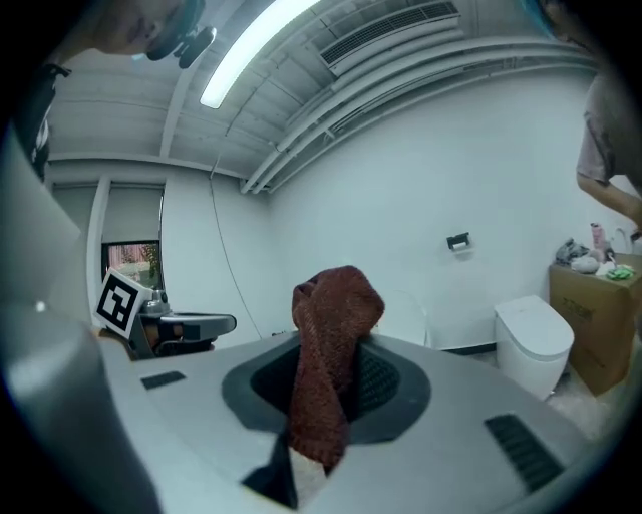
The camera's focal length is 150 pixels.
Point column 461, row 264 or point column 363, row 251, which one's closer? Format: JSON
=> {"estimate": "point column 461, row 264"}
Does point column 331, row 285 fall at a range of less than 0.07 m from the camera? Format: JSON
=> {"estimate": false}
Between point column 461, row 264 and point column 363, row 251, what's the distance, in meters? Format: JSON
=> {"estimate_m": 0.91}
